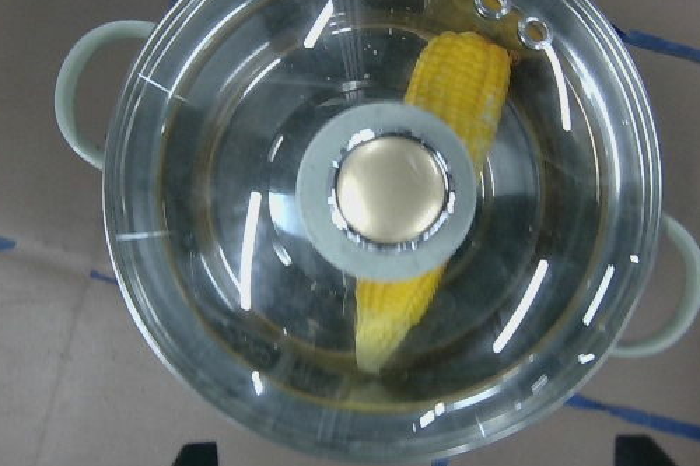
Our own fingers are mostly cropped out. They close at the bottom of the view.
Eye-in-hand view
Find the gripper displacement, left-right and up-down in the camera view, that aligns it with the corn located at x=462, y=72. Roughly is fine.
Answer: Right: 4 centimeters; up: 11 centimeters
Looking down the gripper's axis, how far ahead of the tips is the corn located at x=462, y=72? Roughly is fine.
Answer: 18 centimeters
